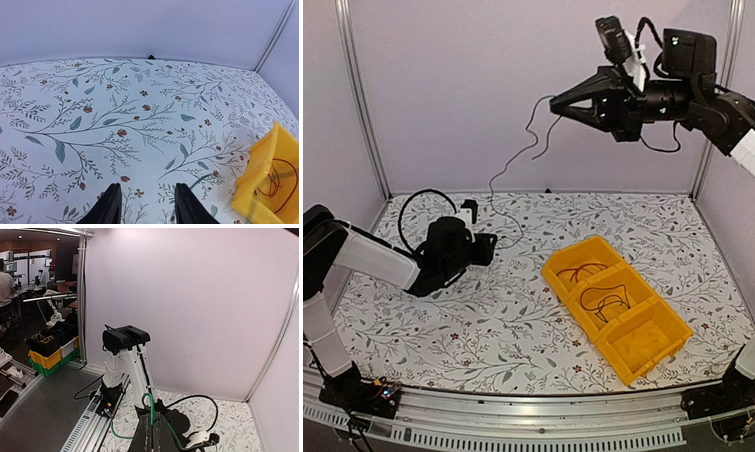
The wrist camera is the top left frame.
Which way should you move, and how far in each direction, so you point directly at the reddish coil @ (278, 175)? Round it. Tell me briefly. Correction is 27 cm right and 14 cm down.
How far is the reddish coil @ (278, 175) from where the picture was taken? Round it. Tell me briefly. I'd estimate 24 cm.
